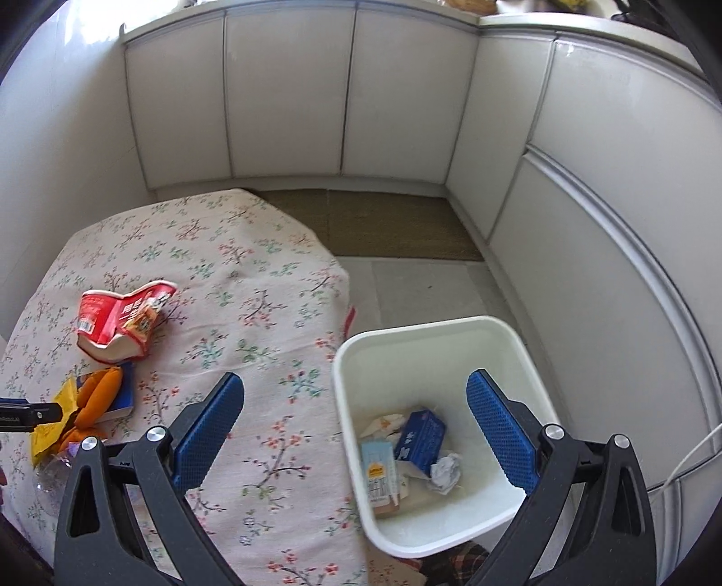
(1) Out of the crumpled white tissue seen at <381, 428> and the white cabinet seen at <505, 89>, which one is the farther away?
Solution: the white cabinet
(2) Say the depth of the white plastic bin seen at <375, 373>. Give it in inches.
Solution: 12.7 in
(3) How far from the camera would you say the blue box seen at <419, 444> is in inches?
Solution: 15.1 in
